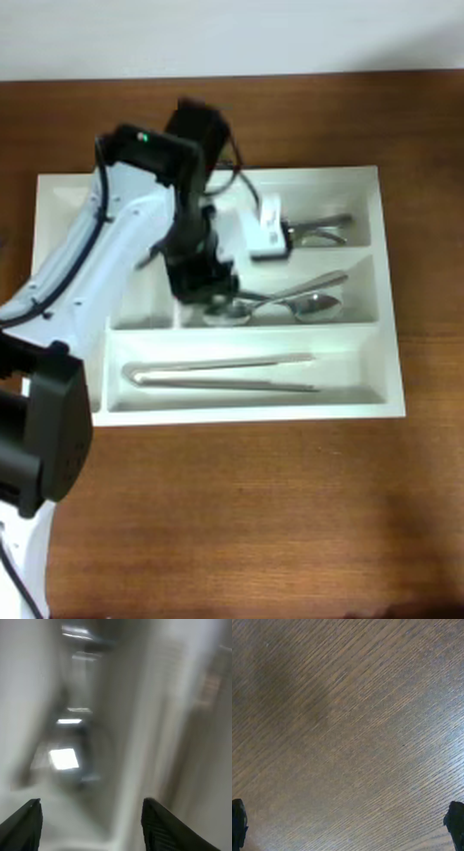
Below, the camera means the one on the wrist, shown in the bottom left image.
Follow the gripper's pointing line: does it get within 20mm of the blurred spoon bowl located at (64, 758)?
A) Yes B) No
B)

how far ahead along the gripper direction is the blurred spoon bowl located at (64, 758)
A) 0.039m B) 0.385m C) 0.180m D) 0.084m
D)

